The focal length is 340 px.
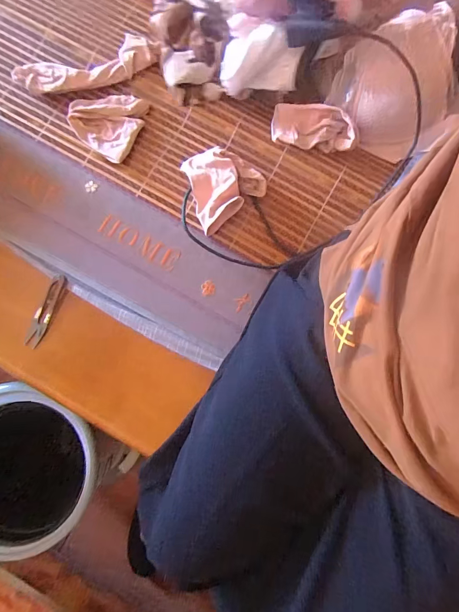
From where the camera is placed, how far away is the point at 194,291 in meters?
0.50

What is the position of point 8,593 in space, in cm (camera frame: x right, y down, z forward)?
(-42.2, 55.0, 65.7)

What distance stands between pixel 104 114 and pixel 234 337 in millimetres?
396

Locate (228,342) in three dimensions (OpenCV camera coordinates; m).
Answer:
(-0.001, 0.051, 0.478)

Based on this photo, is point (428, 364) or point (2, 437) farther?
point (2, 437)

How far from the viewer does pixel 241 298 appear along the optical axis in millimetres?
502

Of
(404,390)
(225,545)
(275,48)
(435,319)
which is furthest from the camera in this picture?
(275,48)

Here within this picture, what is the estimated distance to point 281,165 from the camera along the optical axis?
20.82 inches

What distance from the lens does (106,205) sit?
51.7cm

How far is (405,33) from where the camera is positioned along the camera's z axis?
439 mm

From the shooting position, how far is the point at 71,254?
497mm

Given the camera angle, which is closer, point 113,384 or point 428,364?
point 428,364

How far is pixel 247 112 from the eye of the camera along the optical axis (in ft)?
1.77

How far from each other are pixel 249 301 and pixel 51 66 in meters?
0.47

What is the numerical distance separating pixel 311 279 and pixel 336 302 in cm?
7.6

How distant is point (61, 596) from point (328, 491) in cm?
64.3

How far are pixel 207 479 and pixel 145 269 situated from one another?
289 mm

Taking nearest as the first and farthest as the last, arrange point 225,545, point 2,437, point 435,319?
1. point 435,319
2. point 225,545
3. point 2,437

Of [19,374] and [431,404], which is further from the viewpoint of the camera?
[19,374]

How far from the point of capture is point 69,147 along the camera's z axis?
0.54 metres

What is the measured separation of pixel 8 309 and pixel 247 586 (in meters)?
0.48

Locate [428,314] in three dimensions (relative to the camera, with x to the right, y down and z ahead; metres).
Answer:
(0.132, 0.006, 0.229)

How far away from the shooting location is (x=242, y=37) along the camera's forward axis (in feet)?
1.56
